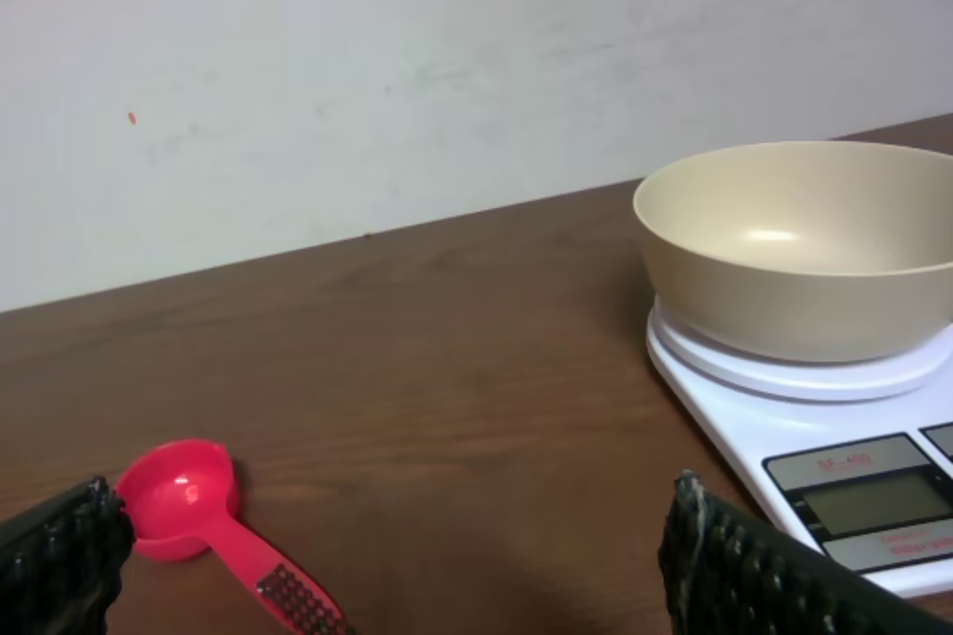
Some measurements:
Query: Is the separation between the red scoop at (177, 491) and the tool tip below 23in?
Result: yep
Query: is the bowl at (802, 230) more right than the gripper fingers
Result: yep
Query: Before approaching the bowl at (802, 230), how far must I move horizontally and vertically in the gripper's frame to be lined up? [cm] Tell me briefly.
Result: It's 25.2cm to the right and 3.5cm down.
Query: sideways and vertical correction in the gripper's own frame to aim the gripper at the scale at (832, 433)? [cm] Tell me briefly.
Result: It's 19.9cm to the right and 9.0cm down.
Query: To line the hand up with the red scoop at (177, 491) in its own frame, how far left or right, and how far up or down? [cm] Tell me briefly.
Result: You'd move 12.5cm to the left and 15.6cm down.
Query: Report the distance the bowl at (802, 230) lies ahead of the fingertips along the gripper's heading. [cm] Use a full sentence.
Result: Only counting the approach direction, the bowl at (802, 230) is forward of the fingertip plane by 27.5cm.
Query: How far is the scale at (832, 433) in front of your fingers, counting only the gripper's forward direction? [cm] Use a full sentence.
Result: The approach depth from the fingertips to the scale at (832, 433) is about 14.2cm.
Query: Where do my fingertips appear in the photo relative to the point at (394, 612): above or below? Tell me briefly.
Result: The fingertips appear above the point at (394, 612) in the photo.
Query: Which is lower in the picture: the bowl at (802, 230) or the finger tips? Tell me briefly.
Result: In the picture, the finger tips appear lower than the bowl at (802, 230).
